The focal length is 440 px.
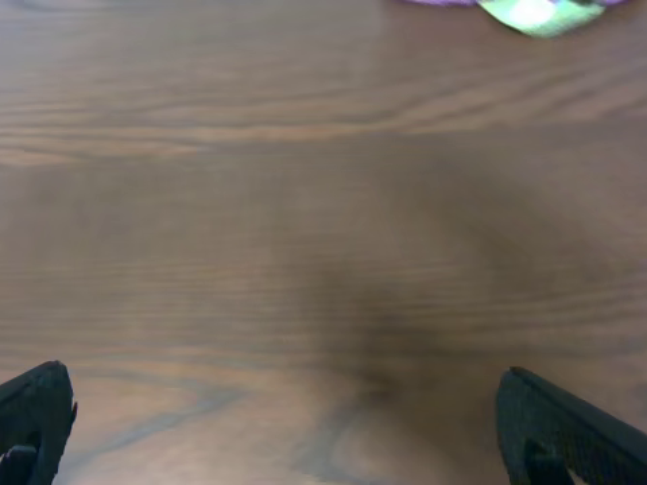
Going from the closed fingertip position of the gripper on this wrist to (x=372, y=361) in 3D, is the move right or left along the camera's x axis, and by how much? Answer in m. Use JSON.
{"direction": "right", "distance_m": 0.036}

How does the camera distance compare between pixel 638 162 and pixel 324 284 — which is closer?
pixel 324 284

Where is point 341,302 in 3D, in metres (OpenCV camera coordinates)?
(0.010, 0.035, 0.261)

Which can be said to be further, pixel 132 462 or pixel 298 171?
pixel 298 171

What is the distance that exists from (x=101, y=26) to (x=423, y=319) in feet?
1.358

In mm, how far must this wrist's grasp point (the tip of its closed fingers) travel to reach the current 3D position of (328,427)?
147

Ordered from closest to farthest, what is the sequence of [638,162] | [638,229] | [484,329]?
[484,329] < [638,229] < [638,162]

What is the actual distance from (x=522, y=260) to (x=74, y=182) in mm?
316

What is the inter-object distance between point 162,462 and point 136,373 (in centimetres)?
5.1

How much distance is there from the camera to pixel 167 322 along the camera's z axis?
0.848 ft

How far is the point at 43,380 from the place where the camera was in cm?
8.0

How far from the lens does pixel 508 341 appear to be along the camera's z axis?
247 millimetres

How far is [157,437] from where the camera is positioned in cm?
22.6

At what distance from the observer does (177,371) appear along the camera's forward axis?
0.244 meters

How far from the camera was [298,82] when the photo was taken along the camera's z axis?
0.356 metres

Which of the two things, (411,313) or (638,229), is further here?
(638,229)

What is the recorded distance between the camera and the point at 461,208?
29.0cm

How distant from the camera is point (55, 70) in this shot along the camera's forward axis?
384 millimetres

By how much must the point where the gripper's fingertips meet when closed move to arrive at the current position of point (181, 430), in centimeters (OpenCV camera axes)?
(-6.6, 6.7, 13.4)

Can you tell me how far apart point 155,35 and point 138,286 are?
0.864 ft

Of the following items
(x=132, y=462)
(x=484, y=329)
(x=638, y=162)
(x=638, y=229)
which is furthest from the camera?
(x=638, y=162)

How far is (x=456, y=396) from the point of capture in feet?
0.767

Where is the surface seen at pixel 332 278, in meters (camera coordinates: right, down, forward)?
(0.005, 0.022, 0.269)

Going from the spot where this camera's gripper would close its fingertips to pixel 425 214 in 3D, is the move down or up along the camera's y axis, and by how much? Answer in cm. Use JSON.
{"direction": "up", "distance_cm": 5.2}

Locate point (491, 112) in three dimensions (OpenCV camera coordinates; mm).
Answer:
(121, -95, 330)

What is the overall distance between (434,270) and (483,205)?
58mm

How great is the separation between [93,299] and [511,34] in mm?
379
